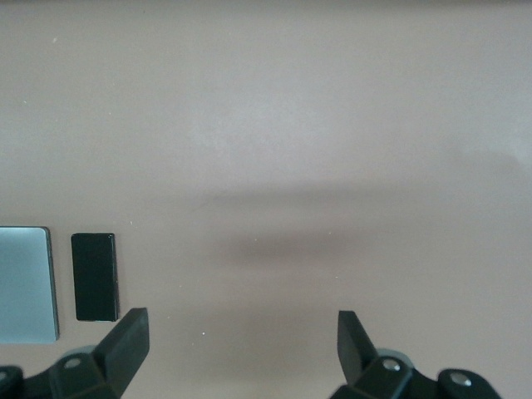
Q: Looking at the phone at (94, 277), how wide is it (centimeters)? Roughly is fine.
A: The phone at (94, 277): about 7 cm.
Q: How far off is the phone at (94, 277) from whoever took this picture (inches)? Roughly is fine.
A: Close to 22 in.
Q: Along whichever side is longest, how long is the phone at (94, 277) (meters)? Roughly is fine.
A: 0.16 m or so.
